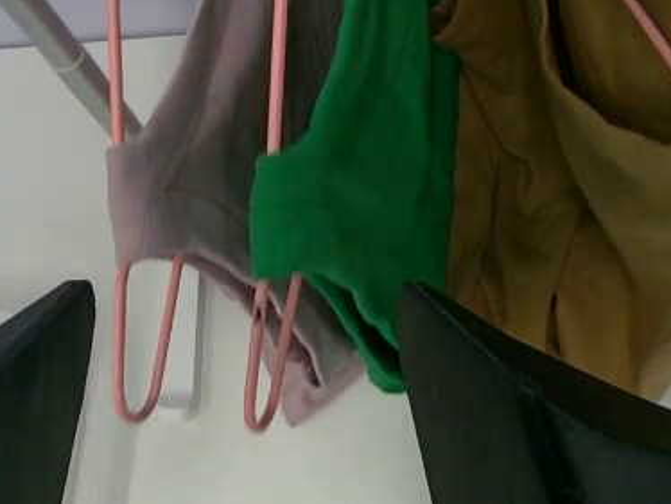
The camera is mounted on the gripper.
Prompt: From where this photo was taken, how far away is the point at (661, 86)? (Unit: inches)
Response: Its depth is about 12.4 in.

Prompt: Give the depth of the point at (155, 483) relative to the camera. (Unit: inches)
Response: 22.2 in from the camera.

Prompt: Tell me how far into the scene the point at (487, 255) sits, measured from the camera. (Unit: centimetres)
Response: Depth: 53.6 cm.

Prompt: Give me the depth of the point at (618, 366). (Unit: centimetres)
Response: About 50.1 cm from the camera.

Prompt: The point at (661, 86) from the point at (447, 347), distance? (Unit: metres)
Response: It's about 0.249 m.

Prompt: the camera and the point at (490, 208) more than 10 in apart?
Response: yes

